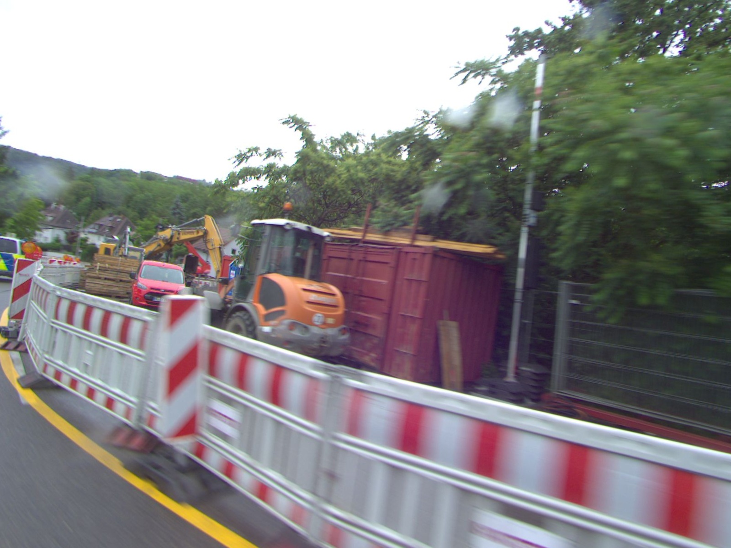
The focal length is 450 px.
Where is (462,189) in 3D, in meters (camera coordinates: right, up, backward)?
(1.71, 1.44, -7.97)

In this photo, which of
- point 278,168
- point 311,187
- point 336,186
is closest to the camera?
point 336,186

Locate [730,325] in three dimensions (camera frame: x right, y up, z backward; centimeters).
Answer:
(523, -71, -625)

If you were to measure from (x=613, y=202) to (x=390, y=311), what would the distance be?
4.23m

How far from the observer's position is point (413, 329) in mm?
7647

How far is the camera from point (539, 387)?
767cm

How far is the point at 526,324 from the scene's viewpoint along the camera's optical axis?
892 cm

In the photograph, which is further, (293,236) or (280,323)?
(293,236)

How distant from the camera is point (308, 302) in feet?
24.7

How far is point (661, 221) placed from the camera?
6.60m

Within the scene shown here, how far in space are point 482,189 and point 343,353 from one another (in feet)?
12.8

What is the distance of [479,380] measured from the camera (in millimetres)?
8660

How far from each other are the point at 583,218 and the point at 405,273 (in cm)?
299

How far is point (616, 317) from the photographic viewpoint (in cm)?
733

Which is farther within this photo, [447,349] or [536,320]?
[536,320]

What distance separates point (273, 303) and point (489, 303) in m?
4.10

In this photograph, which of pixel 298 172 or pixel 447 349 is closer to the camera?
pixel 447 349

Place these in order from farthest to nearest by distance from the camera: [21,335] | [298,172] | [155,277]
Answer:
[155,277], [298,172], [21,335]

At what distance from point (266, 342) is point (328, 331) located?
1.03m

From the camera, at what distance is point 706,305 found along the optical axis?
20.6 ft

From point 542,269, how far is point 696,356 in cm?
345

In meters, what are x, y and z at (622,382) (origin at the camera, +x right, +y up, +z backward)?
(4.50, -1.83, -7.69)

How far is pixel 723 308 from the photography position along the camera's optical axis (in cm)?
616
